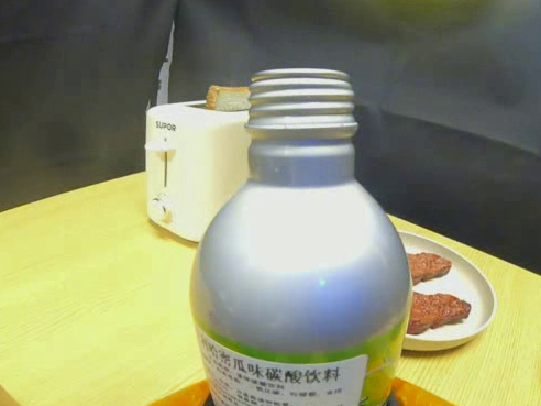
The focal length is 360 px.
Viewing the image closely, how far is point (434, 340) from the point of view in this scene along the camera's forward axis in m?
0.235

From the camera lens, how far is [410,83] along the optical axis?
554 millimetres

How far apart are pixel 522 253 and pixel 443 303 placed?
31.7 cm

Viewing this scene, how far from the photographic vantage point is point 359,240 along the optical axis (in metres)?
0.083

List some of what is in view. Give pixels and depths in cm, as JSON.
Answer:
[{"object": "white toaster", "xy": [188, 166], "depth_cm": 40.2}, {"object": "plate", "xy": [467, 289], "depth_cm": 32.6}]

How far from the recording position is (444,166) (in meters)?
0.548

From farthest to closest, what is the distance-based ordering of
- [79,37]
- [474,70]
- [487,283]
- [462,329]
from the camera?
[79,37], [474,70], [487,283], [462,329]

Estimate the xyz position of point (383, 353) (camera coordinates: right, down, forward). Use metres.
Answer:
(0.029, 0.045, 0.083)

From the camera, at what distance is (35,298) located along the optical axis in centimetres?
31.5

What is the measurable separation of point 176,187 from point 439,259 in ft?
1.037

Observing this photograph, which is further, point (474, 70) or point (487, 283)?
point (474, 70)

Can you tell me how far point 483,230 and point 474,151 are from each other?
0.151 metres

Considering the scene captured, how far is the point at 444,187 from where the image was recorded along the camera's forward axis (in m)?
0.554

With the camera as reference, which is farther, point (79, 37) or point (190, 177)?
point (79, 37)

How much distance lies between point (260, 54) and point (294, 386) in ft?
2.652

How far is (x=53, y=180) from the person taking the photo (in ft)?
2.662

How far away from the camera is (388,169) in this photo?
2.036 ft

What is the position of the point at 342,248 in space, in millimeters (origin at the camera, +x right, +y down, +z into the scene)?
(16, 12, 80)
